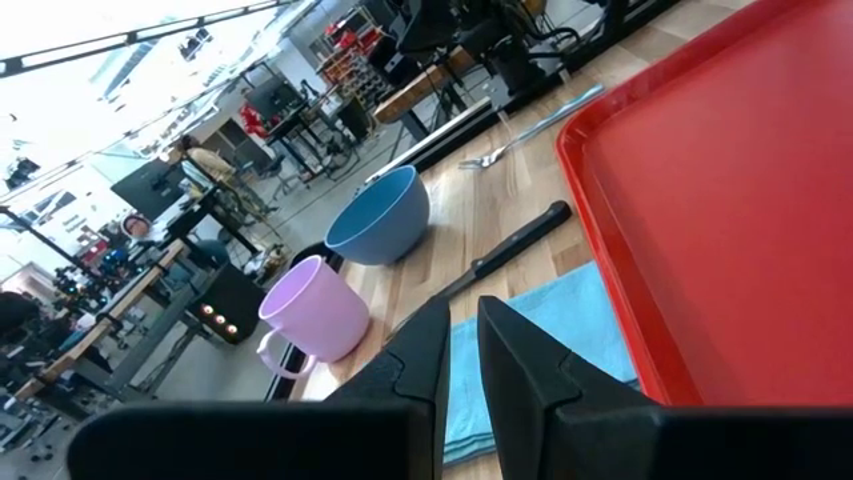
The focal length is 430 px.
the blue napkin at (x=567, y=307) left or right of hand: Right
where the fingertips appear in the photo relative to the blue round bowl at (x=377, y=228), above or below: Below
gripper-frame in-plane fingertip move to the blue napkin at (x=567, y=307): 3.4 in to the right, 3.5 in down
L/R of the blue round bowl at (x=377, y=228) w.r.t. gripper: Left
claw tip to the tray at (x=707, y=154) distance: 12.3 in
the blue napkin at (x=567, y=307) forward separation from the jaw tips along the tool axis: 6.7 in
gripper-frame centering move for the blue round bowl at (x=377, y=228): 2.8 in to the left, 3.8 in down
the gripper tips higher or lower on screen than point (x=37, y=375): Higher
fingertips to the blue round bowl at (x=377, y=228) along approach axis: 14.6 in
